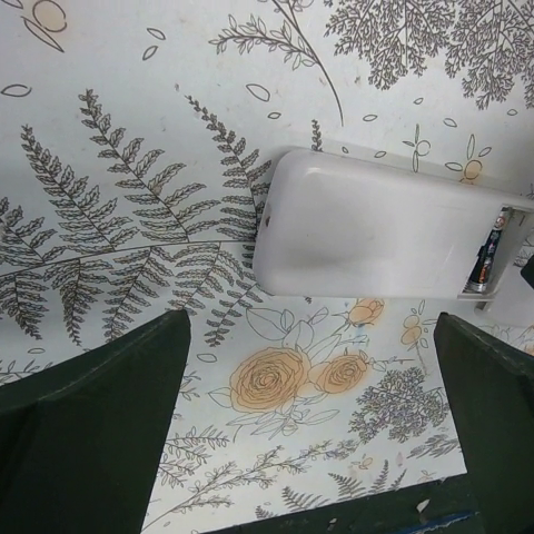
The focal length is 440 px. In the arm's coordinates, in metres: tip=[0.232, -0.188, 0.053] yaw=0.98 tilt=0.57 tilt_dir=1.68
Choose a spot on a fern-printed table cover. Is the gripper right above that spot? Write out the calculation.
Fern-printed table cover: pixel (132, 122)
Where the gripper would land: (289, 295)
Offset right in the image ≈ -0.042 m
Offset up in the image ≈ 0.063 m
Image right, in the arm's axes = (cos(yaw), sin(yaw)) = (cos(0.98), sin(0.98)) = (0.557, 0.830)
Image up, in the arm's axes = (-sin(yaw), cos(yaw)) = (-0.830, 0.557)
Move = offset right × image right + offset up × image up = -0.042 × (0.557, 0.830) + 0.063 × (-0.830, 0.557) = (-0.076, 0.000) m
Target = tip + move = (0.232, -0.188) + (-0.076, 0.000) = (0.156, -0.188) m
Distance to move = √((-0.076)² + 0.000²) = 0.076 m
Lined up (within 0.02 m)? 0.076 ≥ 0.02, so no
